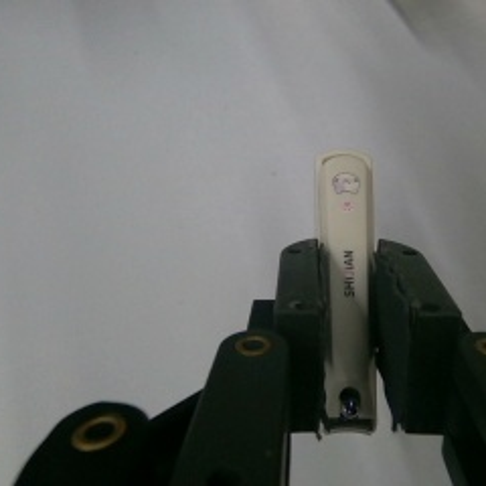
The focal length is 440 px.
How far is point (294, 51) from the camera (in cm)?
20.3
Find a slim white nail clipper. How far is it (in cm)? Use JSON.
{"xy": [343, 167], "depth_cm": 9.3}
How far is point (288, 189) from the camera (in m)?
0.178
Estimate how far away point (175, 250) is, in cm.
17.3
